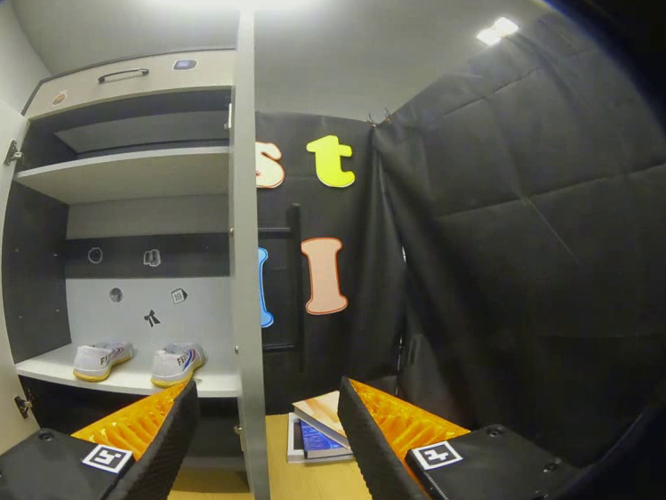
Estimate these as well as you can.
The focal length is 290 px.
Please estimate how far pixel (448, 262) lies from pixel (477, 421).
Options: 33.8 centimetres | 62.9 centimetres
62.9 centimetres
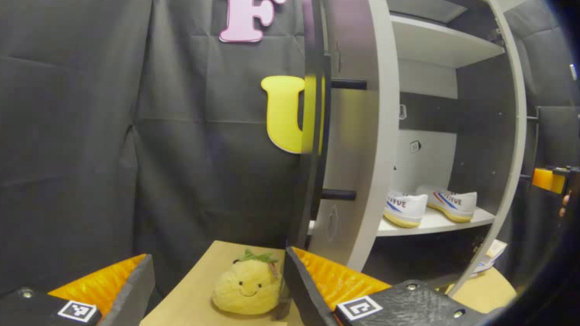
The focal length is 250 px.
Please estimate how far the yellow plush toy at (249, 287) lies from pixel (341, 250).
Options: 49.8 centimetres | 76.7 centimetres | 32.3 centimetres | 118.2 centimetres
49.8 centimetres
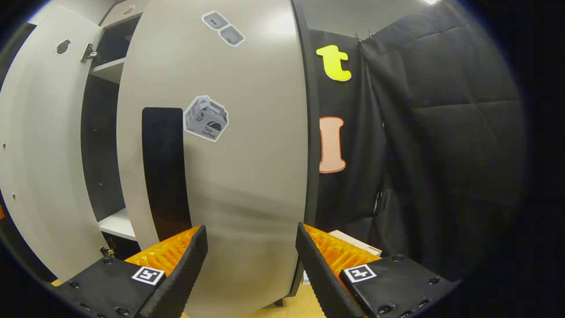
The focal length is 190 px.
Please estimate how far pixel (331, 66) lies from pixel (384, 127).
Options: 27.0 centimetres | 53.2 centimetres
53.2 centimetres
